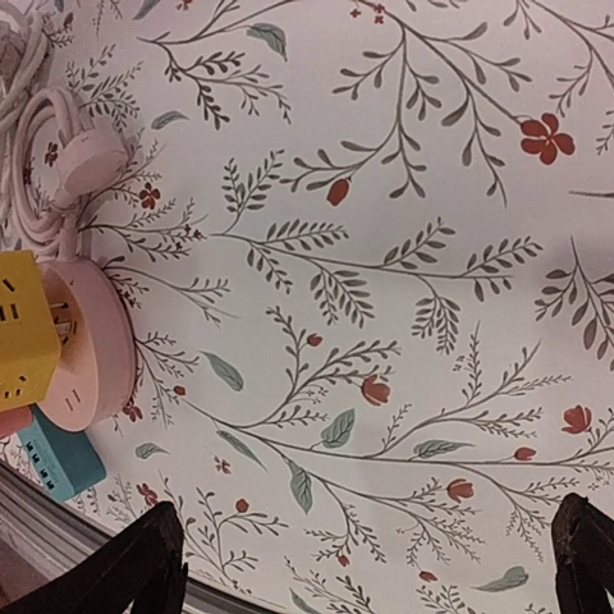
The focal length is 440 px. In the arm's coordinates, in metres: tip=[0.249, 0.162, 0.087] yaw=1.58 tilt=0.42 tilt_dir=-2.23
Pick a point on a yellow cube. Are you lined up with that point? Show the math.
Yellow cube: pixel (7, 346)
Spot straight below the gripper: (433, 404)
Offset right in the picture ≈ -0.156 m
Offset up in the picture ≈ 0.029 m
Picture right, in the arm's axes = (cos(yaw), sin(yaw)) = (cos(1.58), sin(1.58)) = (-0.009, 1.000)
Picture up, in the arm's axes = (-sin(yaw), cos(yaw)) = (-1.000, -0.009)
Move = offset right × picture right + offset up × picture up = -0.156 × (-0.009, 1.000) + 0.029 × (-1.000, -0.009) = (-0.028, -0.156) m
Target = tip + move = (0.249, 0.162) + (-0.028, -0.156) = (0.221, 0.006) m
Distance to move = √((-0.028)² + (-0.156)²) = 0.158 m
Lined up (within 0.02 m)? 0.158 ≥ 0.02, so no
